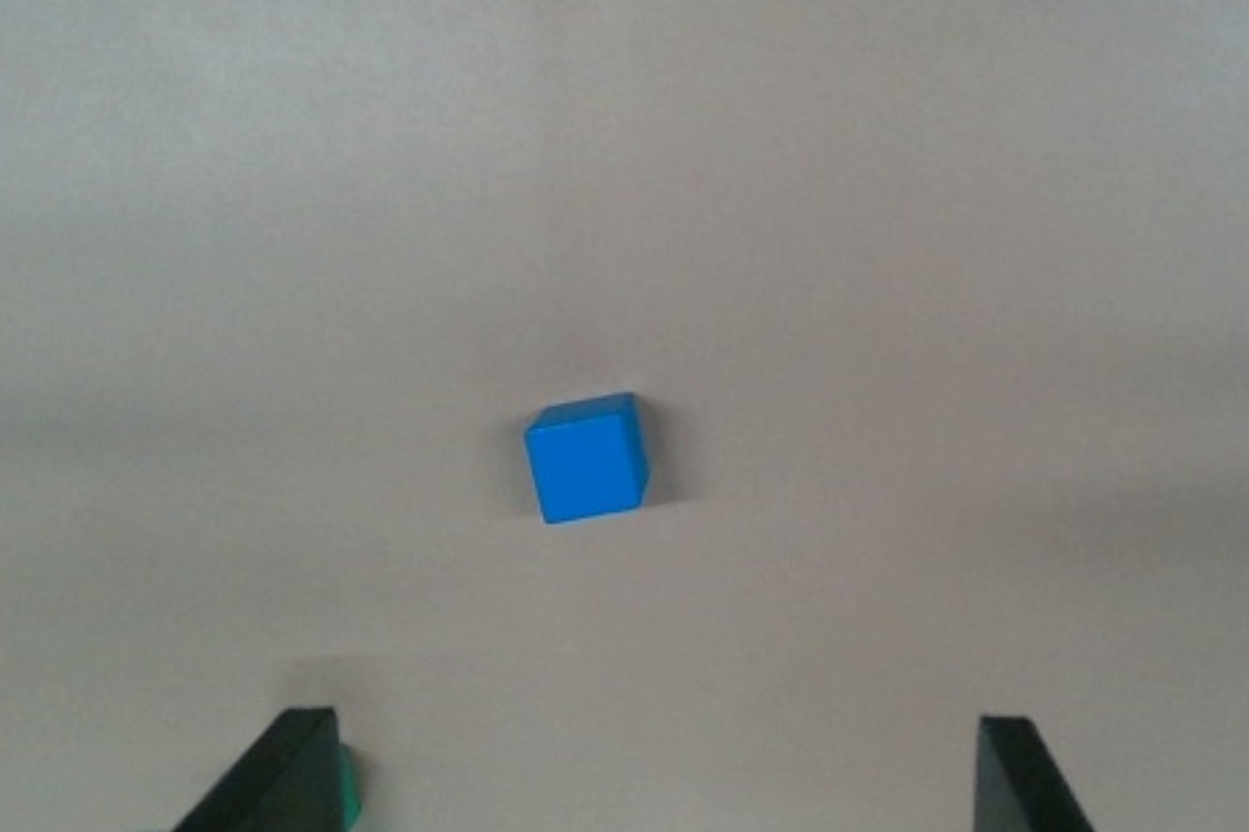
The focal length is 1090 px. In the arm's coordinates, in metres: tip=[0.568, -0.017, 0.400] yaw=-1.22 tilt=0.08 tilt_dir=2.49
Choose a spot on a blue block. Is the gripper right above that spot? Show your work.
Blue block: at (586, 455)
Going straight down, the gripper lands at: (764, 341)
Error right in the image ≈ -0.085 m
Error up in the image ≈ -0.049 m
Image right, in the arm's axes = (cos(yaw), sin(yaw)) = (cos(-1.22), sin(-1.22)) = (0.344, -0.939)
Image up, in the arm's axes = (-sin(yaw), cos(yaw)) = (0.939, 0.344)
Move = error right × image right + error up × image up = -0.085 × (0.344, -0.939) + (-0.049) × (0.939, 0.344) = (-0.075, 0.063) m
Target = tip + move = (0.568, -0.017) + (-0.075, 0.063) = (0.493, 0.046) m
Distance to move = √((-0.075)² + 0.063²) = 0.098 m
Lined up (within 0.02 m)? 0.098 ≥ 0.02, so no
